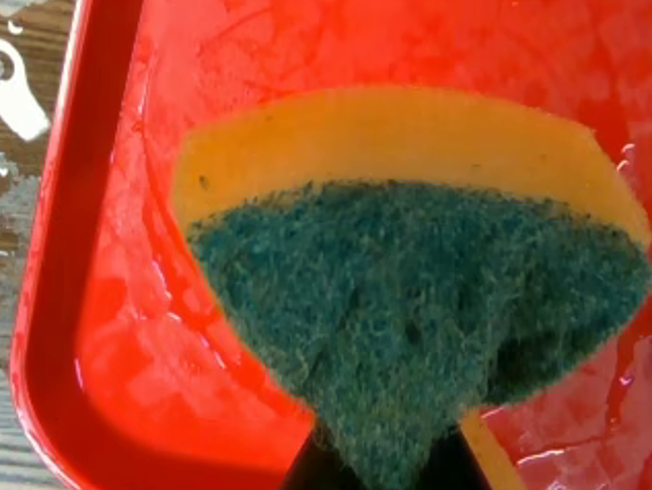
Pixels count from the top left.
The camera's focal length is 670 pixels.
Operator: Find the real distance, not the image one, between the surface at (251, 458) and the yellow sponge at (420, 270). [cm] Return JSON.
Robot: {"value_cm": 16.8}
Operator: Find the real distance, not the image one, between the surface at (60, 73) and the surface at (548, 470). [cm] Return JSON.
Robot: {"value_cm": 20.2}
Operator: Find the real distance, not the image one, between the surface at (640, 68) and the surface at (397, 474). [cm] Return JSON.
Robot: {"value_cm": 18.2}
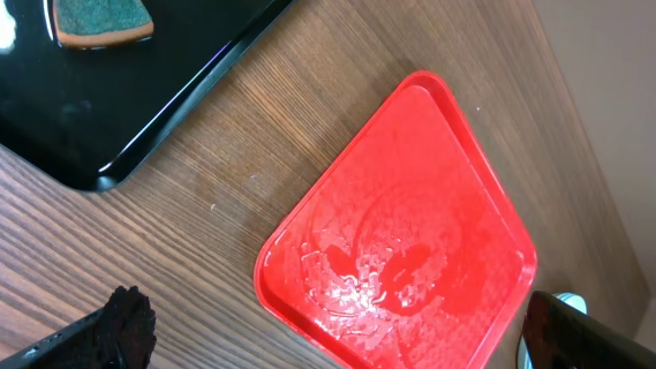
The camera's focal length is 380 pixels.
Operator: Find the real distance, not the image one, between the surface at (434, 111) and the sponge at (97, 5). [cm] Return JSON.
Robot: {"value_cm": 32.7}
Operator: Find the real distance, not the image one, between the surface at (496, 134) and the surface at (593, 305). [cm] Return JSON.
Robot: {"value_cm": 50.1}
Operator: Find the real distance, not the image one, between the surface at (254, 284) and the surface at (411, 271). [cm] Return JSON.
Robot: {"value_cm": 20.0}
